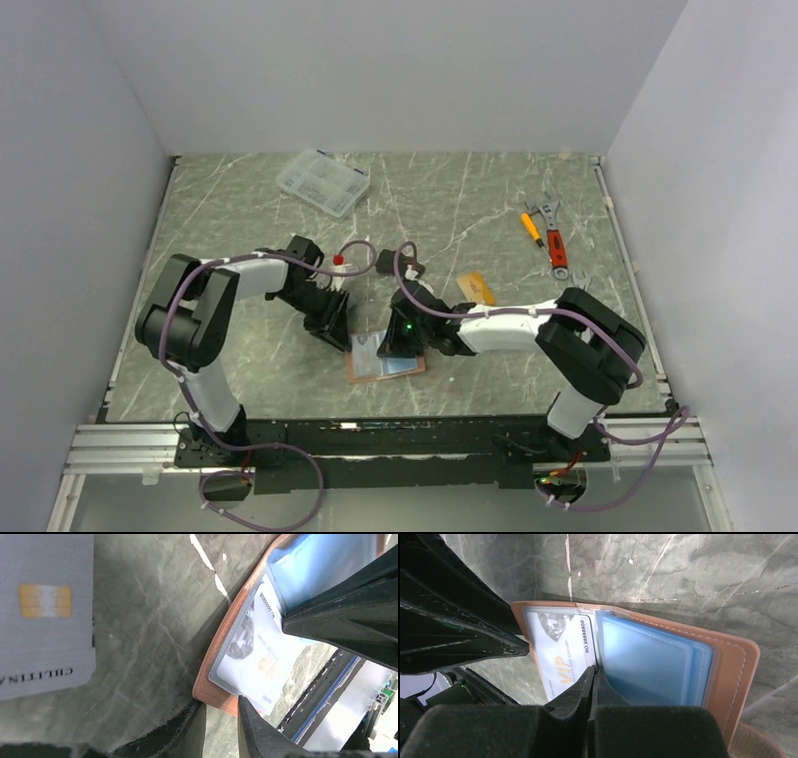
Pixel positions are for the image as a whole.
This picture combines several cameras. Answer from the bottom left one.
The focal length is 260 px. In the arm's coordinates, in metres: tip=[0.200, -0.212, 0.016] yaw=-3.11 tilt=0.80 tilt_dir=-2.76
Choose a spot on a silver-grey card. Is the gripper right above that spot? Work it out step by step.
Silver-grey card: at (31, 603)
Where the gripper would land: (221, 701)
Gap right in the image ≈ -0.066 m
Gap up in the image ≈ 0.078 m
Image right, in the arm's axes = (cos(yaw), sin(yaw)) = (cos(-3.11), sin(-3.11)) = (-1.000, -0.032)
Image up, in the arm's axes = (-sin(yaw), cos(yaw)) = (0.032, -1.000)
Move = gap right × image right + gap up × image up = -0.066 × (-1.000, -0.032) + 0.078 × (0.032, -1.000) = (0.068, -0.076) m
Target = tip + move = (0.200, -0.212) + (0.068, -0.076) = (0.268, -0.288) m
Length of the move = √(0.068² + (-0.076)²) = 0.102 m
Lined up (within 0.02 m)? 0.102 ≥ 0.02, so no
